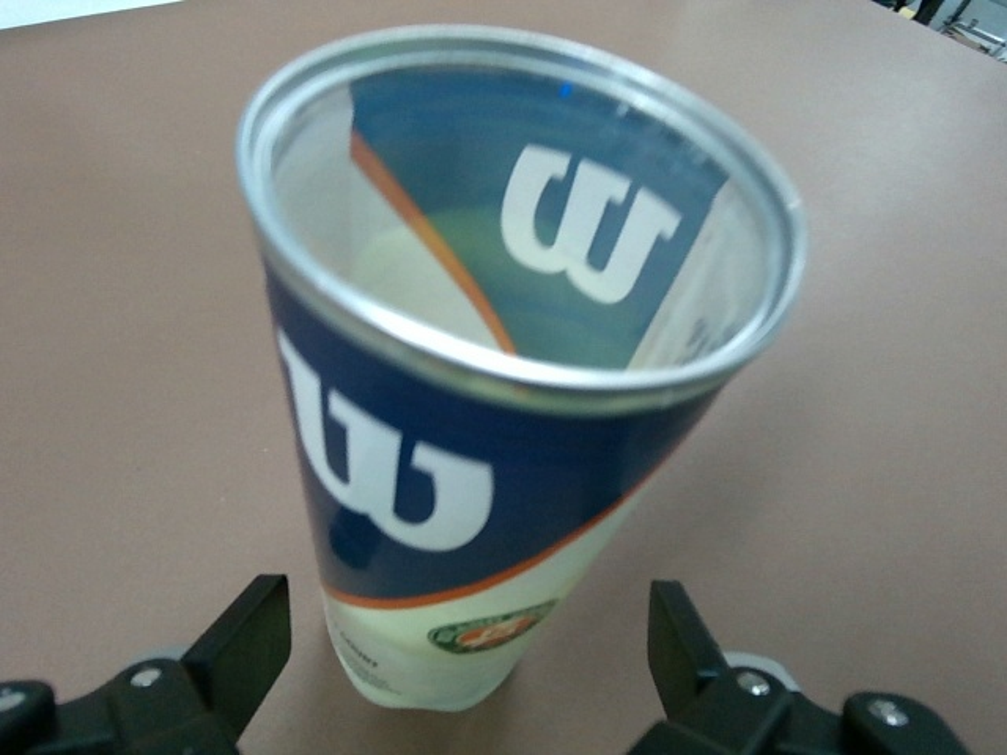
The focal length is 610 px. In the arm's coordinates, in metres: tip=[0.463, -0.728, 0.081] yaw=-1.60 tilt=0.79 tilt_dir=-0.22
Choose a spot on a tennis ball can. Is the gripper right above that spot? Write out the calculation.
Tennis ball can: at (472, 472)
Going straight down, the gripper lands at: (441, 690)
Offset right in the picture ≈ -0.012 m, after correcting for the viewing angle (in raw pixels, the point is right of the landing spot)
Offset up in the picture ≈ -0.015 m, after correcting for the viewing angle (in raw pixels, the point is above the landing spot)
Picture right, in the arm's axes = (cos(yaw), sin(yaw)) = (cos(-1.60), sin(-1.60)) = (-0.029, -1.000)
Picture up, in the arm's axes = (-sin(yaw), cos(yaw)) = (1.000, -0.029)
Move = offset right * picture right + offset up * picture up = -0.012 * (-0.029, -1.000) + (-0.015) * (1.000, -0.029) = (-0.015, 0.012) m
Goal = tip + move = (0.463, -0.728) + (-0.015, 0.012) = (0.448, -0.716) m
Distance to move = sqrt((-0.015)^2 + 0.012^2) = 0.019 m
Lined up (within 0.02 m)? 0.019 < 0.02, so yes
